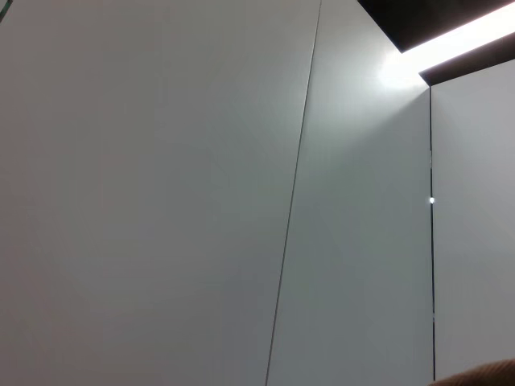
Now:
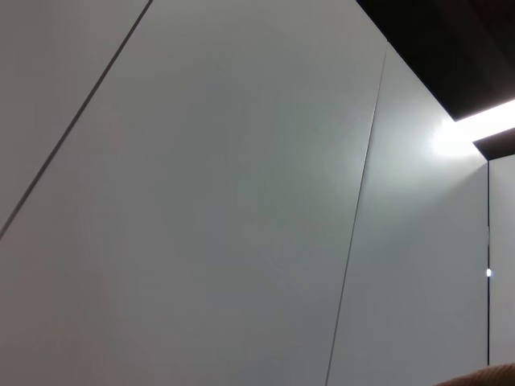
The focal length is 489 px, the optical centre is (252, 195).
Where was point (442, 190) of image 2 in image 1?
[385, 118]
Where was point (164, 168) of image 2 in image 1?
[88, 103]
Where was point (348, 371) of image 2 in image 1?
[297, 297]
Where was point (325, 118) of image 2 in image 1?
[263, 46]
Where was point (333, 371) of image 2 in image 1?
[282, 298]
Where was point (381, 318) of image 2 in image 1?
[328, 245]
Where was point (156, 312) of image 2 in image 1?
[93, 254]
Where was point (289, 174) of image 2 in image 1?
[228, 106]
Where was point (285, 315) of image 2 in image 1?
[231, 248]
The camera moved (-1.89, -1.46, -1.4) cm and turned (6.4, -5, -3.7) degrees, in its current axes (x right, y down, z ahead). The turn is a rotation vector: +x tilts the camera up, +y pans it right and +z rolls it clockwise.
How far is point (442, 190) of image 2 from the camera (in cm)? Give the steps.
Same point in image 1: (385, 118)
Lens distortion: small
Corrected for the turn = (385, 118) rotated by (-6.4, 5, 3.7) degrees = (433, 182)
Disparity in x = 433 - 442 = -9 px, too small to triangulate
Estimated depth ≈ 93.4 cm
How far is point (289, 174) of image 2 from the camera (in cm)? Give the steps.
Same point in image 1: (228, 106)
Lens distortion: small
Corrected for the turn = (228, 106) rotated by (-6.4, 5, 3.7) degrees = (275, 162)
Disparity in x = 275 - 289 = -14 px
Pixels from centre = 275 - 252 = 23 px
Depth = (focal length × move right - pixels from centre × move ahead) / disparity = (489 × (-1.89) - 23 × (-1.4)) / (-14) = (-924.21 - (-32.2)) / (-14) = -892.01 / (-14) = 63.7 cm
